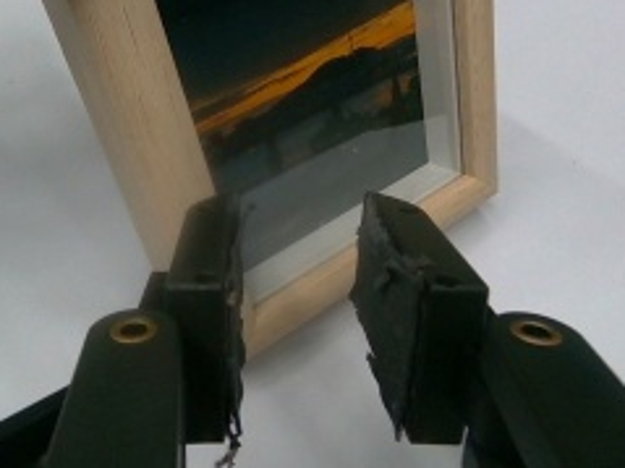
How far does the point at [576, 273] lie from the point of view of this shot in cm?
20.6
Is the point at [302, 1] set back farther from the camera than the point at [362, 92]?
No
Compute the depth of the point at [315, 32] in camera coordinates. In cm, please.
15.7
